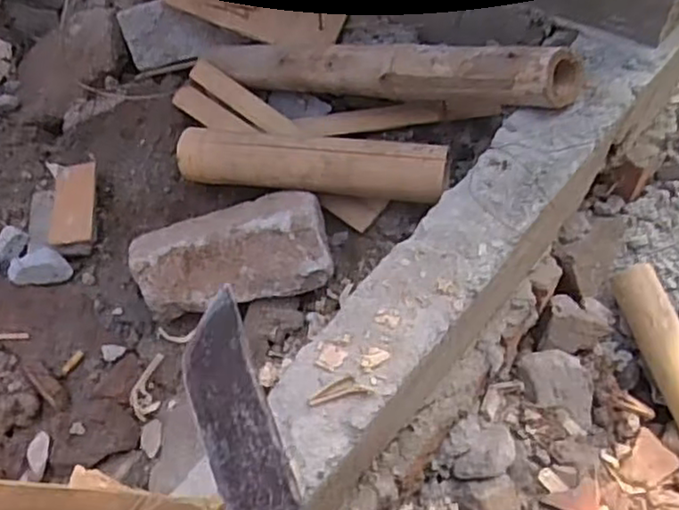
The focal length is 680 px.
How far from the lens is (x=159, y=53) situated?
853 millimetres

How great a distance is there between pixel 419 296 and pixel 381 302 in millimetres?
29

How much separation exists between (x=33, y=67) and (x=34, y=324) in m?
0.372

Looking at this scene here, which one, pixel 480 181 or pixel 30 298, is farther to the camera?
pixel 30 298

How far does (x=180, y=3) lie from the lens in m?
0.814

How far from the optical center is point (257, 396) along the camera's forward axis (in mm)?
354

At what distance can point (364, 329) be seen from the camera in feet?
1.654

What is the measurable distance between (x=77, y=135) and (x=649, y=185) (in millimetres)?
709

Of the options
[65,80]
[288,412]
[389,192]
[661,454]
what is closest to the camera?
[288,412]

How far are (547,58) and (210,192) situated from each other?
38.2 centimetres

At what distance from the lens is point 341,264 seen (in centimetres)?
70.9

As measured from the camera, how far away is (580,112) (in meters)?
0.595

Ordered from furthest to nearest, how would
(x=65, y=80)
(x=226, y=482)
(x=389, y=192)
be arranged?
(x=65, y=80) > (x=389, y=192) > (x=226, y=482)

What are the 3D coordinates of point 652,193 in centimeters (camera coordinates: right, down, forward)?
(39.7, -7.8, 86.5)

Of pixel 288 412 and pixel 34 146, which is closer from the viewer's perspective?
pixel 288 412

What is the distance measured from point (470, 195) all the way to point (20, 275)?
0.450 metres

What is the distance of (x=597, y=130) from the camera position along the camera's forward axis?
58.5cm

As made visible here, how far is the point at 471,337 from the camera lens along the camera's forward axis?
2.208 ft

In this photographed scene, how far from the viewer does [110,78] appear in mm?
853

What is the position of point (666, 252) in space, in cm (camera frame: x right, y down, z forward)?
(39.8, -0.3, 83.3)

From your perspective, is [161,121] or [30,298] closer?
[30,298]

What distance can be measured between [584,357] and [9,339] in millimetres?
619

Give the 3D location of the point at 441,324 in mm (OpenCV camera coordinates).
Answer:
(76, 52, 512)
